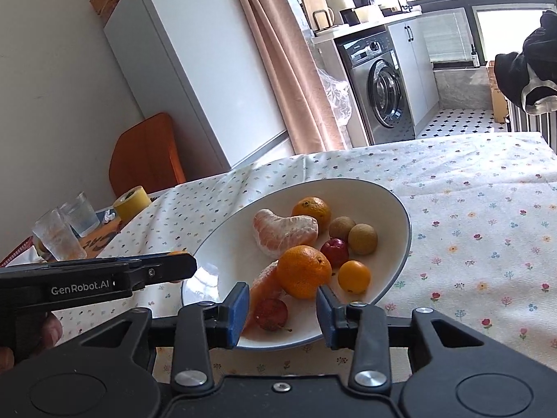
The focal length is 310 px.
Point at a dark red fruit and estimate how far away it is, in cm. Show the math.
Pixel: (272, 315)
Endpoints: (253, 314), (288, 314)
Apparent size = 288 - 253 = 35 px
Physical size ≈ 2.6 cm
Depth = focal length * physical size / apparent size = 310 * 2.6 / 35 = 23.0 cm
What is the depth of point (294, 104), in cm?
122.0
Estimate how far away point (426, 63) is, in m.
2.095
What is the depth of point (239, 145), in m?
1.123
